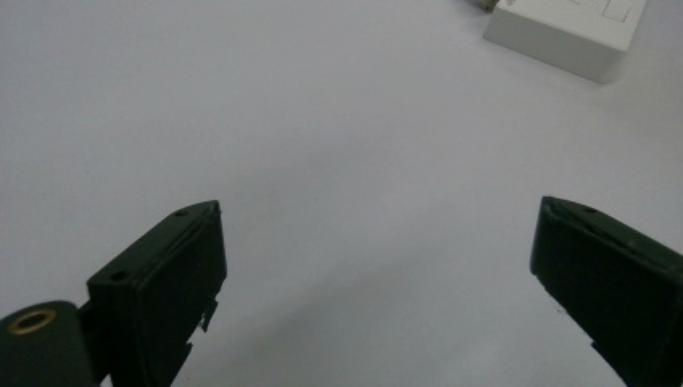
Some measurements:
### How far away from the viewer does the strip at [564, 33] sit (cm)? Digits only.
22.1

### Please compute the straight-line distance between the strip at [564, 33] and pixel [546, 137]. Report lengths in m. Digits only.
0.080

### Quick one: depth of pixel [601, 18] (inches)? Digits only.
9.1

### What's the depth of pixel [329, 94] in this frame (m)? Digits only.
0.208

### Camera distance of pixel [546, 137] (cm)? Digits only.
19.5

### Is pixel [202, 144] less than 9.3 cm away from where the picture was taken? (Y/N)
N

